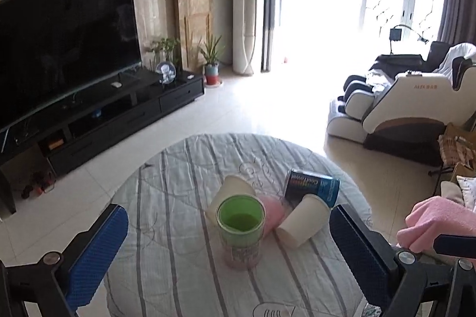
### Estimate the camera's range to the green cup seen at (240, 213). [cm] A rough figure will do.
35 cm.

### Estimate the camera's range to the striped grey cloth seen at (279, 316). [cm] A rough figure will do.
30 cm.

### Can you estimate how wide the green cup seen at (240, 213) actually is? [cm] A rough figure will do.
6 cm.

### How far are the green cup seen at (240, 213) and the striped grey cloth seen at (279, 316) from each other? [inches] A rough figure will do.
7 in.

